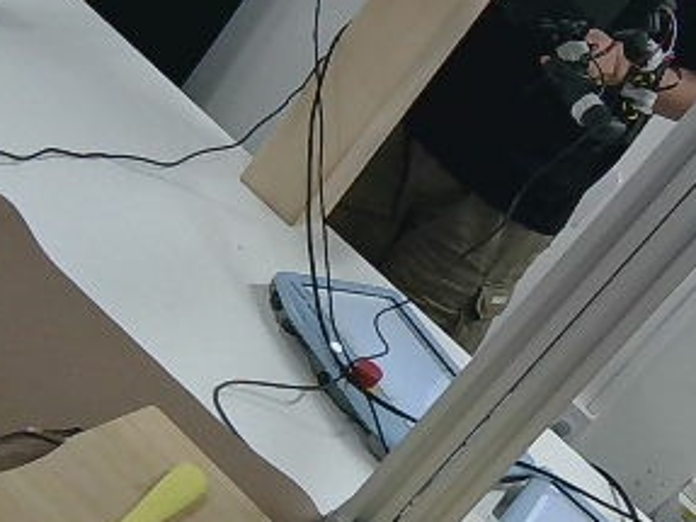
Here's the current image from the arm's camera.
Q: If I'm looking through this camera, how far away is point 30,190?
1: 109.6 cm 2: 54.2 cm 3: 221.3 cm 4: 26.9 cm
A: 1
Q: If I'm looking through this camera, how far away is point 76,261?
1: 25.9 cm 2: 52.0 cm 3: 104.5 cm 4: 12.9 cm
A: 3
Q: If I'm looking through this camera, how far away is point 495,360?
1: 116.9 cm 2: 66.3 cm 3: 206.0 cm 4: 363.1 cm
A: 2
